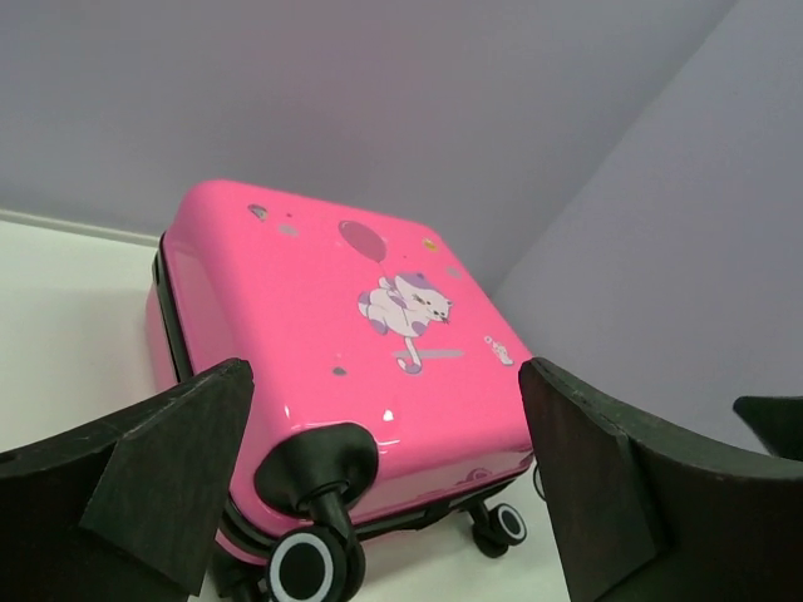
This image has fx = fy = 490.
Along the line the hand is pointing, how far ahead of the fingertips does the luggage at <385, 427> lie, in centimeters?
~9.6 cm

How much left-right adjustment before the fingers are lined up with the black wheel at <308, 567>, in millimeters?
57 mm to the left

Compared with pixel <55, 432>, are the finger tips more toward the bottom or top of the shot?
top

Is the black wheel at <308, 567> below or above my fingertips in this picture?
below

